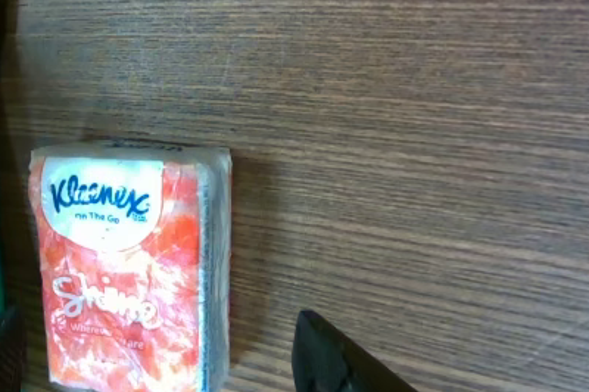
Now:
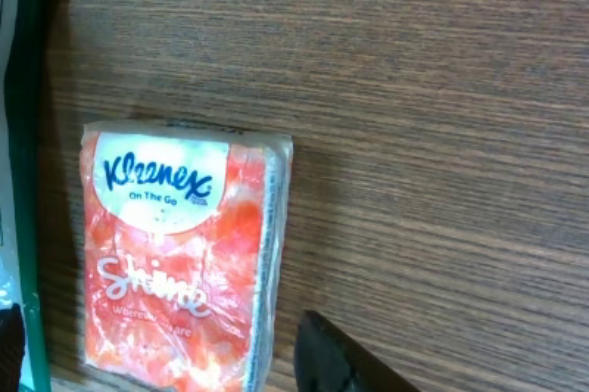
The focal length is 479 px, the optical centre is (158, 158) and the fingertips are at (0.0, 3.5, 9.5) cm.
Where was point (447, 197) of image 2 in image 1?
[377, 198]
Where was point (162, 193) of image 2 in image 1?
[105, 213]
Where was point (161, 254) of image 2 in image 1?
[109, 271]
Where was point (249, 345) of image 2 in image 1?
[198, 354]
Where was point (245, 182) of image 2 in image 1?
[179, 197]
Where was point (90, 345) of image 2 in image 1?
[53, 363]
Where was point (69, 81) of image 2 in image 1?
[22, 108]
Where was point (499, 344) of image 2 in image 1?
[438, 336]
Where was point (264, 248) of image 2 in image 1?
[204, 259]
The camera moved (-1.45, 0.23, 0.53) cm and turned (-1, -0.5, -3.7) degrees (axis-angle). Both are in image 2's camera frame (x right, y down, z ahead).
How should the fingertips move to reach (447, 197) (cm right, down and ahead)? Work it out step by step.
In image 1: (377, 198)
Lens distortion: small
Without the rotation = (377, 198) rotated by (1, 0.5, 3.7) degrees = (379, 204)
Parallax in x = 379 - 447 = -68 px
Pixels from centre = 379 - 158 = 221 px
Depth = (focal length * move right - pixels from centre * move ahead) / parallax = (479 * (-1.45) - 221 * 0.53) / (-68) = (-694.55 - 117.13) / (-68) = -811.68 / (-68) = 11.9 cm
Right of the camera = (x - centre x) * depth / focal length = (447 - 158) * 11.9 / 479 = 7.2 cm
Down from the camera = (y - centre y) * depth / focal length = (197 - 158) * 11.9 / 479 = 1.0 cm
Offset = (right, down, depth) - fingertips = (7.2, 1.0, 11.9) - (0.0, 3.5, 9.5) = (7.2, -2.5, 2.4) cm
Between the fingers? no
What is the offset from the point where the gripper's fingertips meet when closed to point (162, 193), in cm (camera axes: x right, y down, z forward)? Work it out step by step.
In image 1: (105, 213)
Lens distortion: small
Without the rotation = (105, 213) rotated by (1, 0.5, 3.7) degrees = (106, 201)
Parallax in x = 106 - 162 = -56 px
Pixels from centre = 106 - 158 = -52 px
Depth = (focal length * move right - pixels from centre * move ahead) / parallax = (479 * (-1.45) - (-52) * 0.53) / (-56) = (-694.55 - (-27.56)) / (-56) = -666.99 / (-56) = 11.9 cm
Right of the camera = (x - centre x) * depth / focal length = (162 - 158) * 11.9 / 479 = 0.1 cm
Down from the camera = (y - centre y) * depth / focal length = (193 - 158) * 11.9 / 479 = 0.9 cm
Offset = (right, down, depth) - fingertips = (0.1, 0.9, 11.9) - (0.0, 3.5, 9.5) = (0.1, -2.6, 2.4) cm
Between the fingers? no
